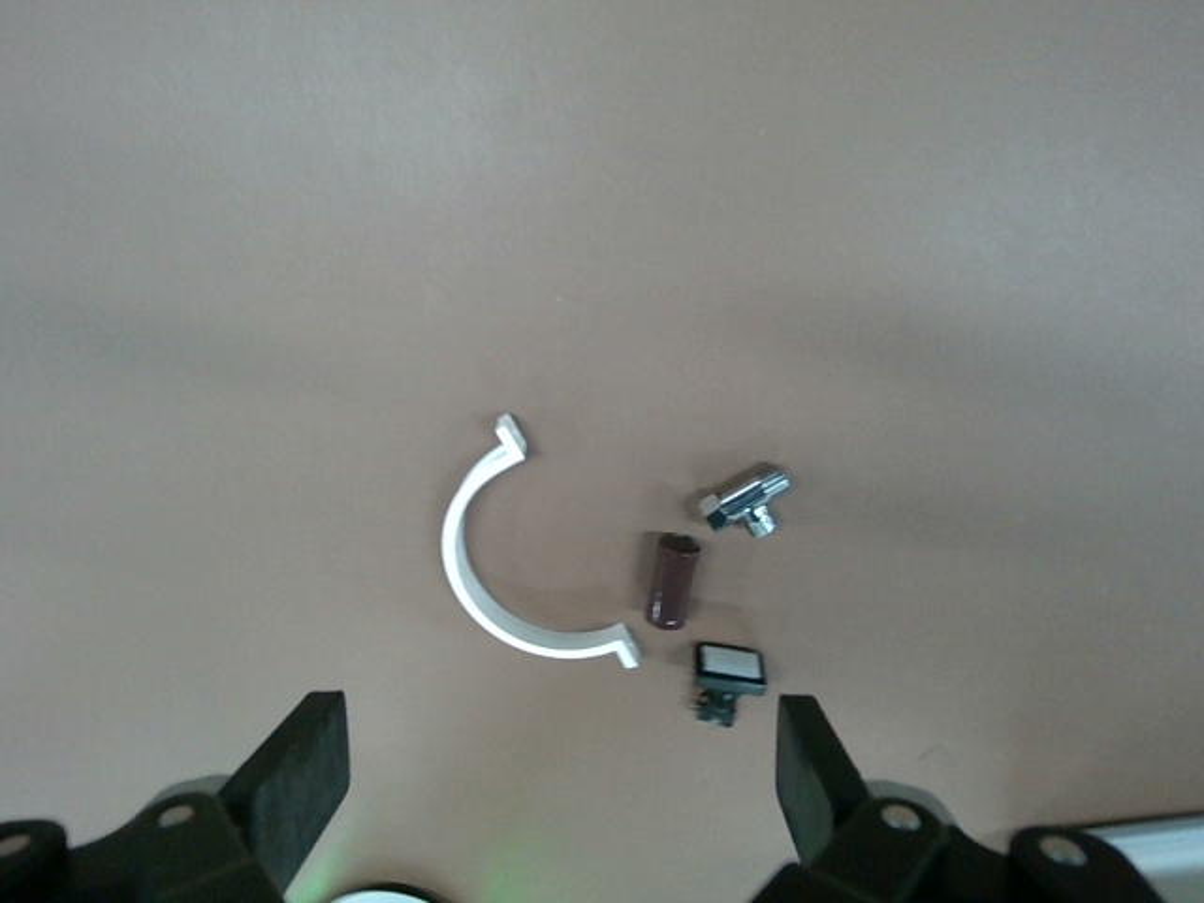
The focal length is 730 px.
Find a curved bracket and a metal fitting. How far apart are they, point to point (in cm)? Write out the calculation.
Curved bracket: pixel (557, 644), depth ≈ 52.4 cm
Metal fitting: pixel (742, 499), depth ≈ 47.7 cm
Difference in the image plane ≈ 16.3 cm
Depth difference = 52.4 - 47.7 = 4.7 cm
Distance = sqrt(difference in the image plane^2 + depth difference^2) = sqrt(16.3^2 + 4.7^2) = 17.0 cm
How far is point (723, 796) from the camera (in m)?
0.582
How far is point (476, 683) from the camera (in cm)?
55.9
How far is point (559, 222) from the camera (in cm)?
44.6
